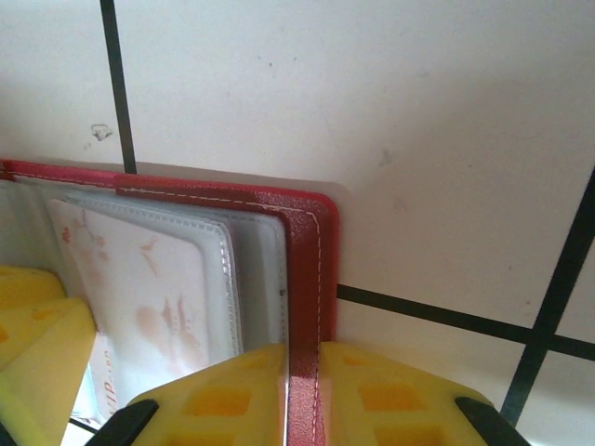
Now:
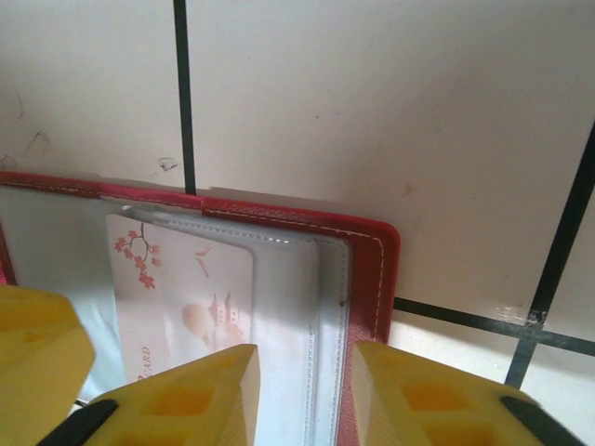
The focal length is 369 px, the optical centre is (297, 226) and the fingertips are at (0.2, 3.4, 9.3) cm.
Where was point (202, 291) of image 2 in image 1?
[153, 292]
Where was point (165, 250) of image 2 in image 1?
[109, 242]
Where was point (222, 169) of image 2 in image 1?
[161, 137]
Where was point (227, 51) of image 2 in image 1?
out of view
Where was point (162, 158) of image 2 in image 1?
[94, 125]
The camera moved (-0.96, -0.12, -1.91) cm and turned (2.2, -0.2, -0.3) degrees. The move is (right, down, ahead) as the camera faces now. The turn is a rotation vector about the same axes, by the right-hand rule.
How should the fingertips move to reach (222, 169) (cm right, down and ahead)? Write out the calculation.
Match in image 1: (161, 137)
Lens distortion: small
With the camera's turn undone = (161, 137) rotated by (-2.2, 0.2, 0.3) degrees = (164, 151)
Parallax in x = 164 − 222 = -58 px
Pixels from centre = 164 − 297 = -133 px
Depth = (focal length × move right − pixels from centre × move ahead) ÷ parallax = (369 × (-0.96) − (-133) × (-1.91)) ÷ (-58) = (-354.24 − 254.03) ÷ (-58) = -608.27 ÷ (-58) = 10.5 cm
Right of the camera = (x − centre x) × depth ÷ focal length = (222 − 297) × 10.5 ÷ 369 = -2.1 cm
Down from the camera = (y − centre y) × depth ÷ focal length = (169 − 226) × 10.5 ÷ 369 = -1.6 cm
From the fingertips = (right, down, depth) − fingertips = (-2.1, -1.6, 10.5) − (0.2, 3.4, 9.3) = (-2.3, -5.0, 1.2) cm
If I closed now, would that point be between the fingertips? no
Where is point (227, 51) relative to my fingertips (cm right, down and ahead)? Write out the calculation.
Match in image 1: out of view, so can't triangulate
Estimated depth ≈ 9.5 cm
Right of the camera = (x − centre x) × depth ÷ focal length = (227 − 297) × 9.5 ÷ 369 = -1.8 cm
Down from the camera = (y − centre y) × depth ÷ focal length = (51 − 226) × 9.5 ÷ 369 = -4.5 cm
From the fingertips = (right, down, depth) − fingertips = (-1.8, -4.5, 9.5) − (0.2, 3.4, 9.3) = (-2.0, -7.9, 0.2) cm
If I closed now, would that point be between the fingertips? no
